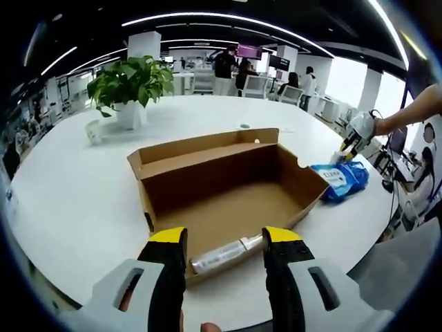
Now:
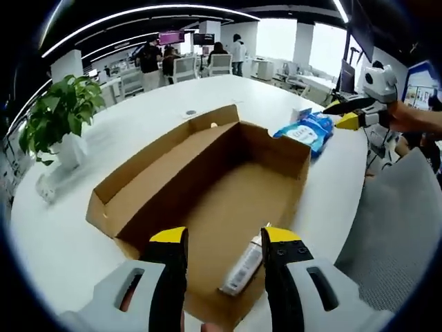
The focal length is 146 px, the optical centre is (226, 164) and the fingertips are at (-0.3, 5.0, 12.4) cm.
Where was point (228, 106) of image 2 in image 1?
[273, 129]
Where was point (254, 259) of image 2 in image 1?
[233, 253]
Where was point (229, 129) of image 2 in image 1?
[265, 147]
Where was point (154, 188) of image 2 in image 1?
[183, 164]
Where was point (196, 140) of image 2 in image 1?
[236, 147]
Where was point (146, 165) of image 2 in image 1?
[188, 151]
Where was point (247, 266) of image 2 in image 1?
[224, 256]
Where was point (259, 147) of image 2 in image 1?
[287, 172]
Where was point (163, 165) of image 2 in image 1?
[201, 154]
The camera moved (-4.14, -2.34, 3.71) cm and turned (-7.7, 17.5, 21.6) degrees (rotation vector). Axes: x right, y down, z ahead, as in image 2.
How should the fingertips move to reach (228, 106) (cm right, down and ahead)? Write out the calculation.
Match in image 1: (273, 129)
Lens distortion: small
Without the rotation = (273, 129) rotated by (7.7, -17.5, -21.6) degrees = (209, 102)
Disparity in x = 209 − 228 = -19 px
Pixels from centre = 209 − 226 = -17 px
Depth = (focal length × move right − pixels from centre × move ahead) ÷ disparity = (146 × (-4.14) − (-17) × 3.71) ÷ (-19) = (-604.44 − (-63.07)) ÷ (-19) = -541.37 ÷ (-19) = 28.5 cm
Right of the camera ≈ 0.5 cm
Down from the camera ≈ -11.9 cm
Offset = (right, down, depth) − fingertips = (0.5, -11.9, 28.5) − (-0.3, 5.0, 12.4) = (0.8, -16.9, 16.1) cm
Between the fingers? no
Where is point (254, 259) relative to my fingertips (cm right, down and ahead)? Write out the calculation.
Match in image 1: (233, 253)
Lens distortion: large, but it has little effect on this depth
Without the rotation = (233, 253) rotated by (7.7, -17.5, -21.6) degrees = (217, 228)
Disparity in x = 217 − 254 = -37 px
Pixels from centre = 217 − 226 = -9 px
Depth = (focal length × move right − pixels from centre × move ahead) ÷ disparity = (146 × (-4.14) − (-9) × 3.71) ÷ (-37) = (-604.44 − (-33.39)) ÷ (-37) = -571.05 ÷ (-37) = 15.4 cm
Right of the camera ≈ 3.6 cm
Down from the camera ≈ 11.9 cm
Offset = (right, down, depth) − fingertips = (3.6, 11.9, 15.4) − (-0.3, 5.0, 12.4) = (3.9, 6.9, 3.0) cm
Between the fingers? no
